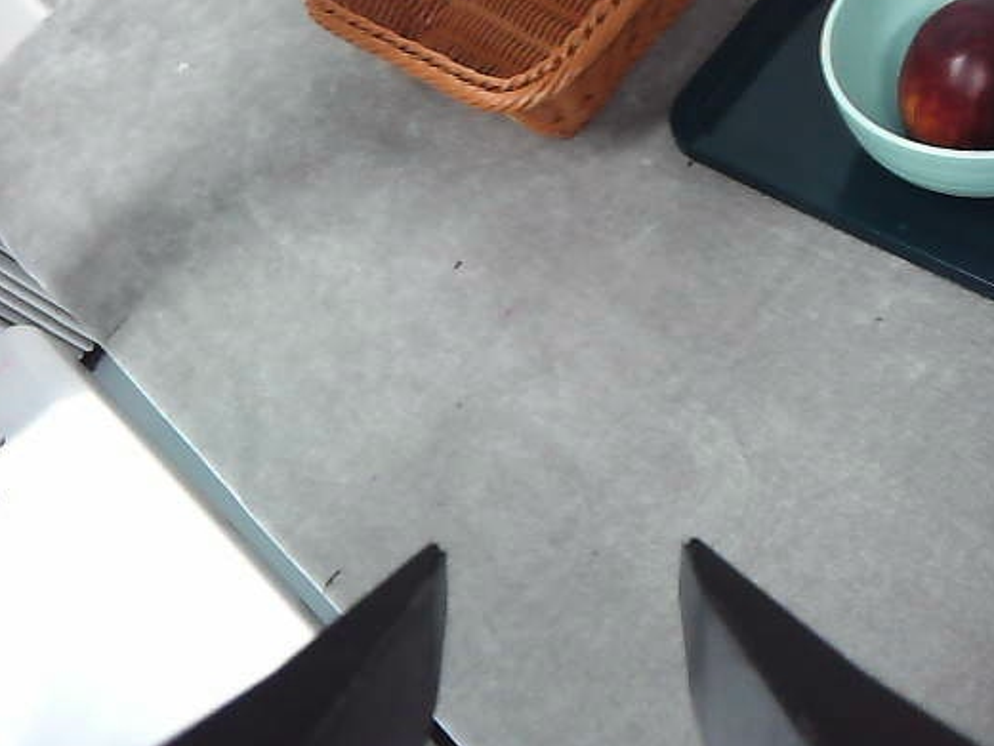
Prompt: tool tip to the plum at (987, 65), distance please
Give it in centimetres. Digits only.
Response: 26.8

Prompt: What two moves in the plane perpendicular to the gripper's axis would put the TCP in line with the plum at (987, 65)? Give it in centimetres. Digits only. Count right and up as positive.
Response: 14.9, 6.0

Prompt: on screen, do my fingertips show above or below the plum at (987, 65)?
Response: below

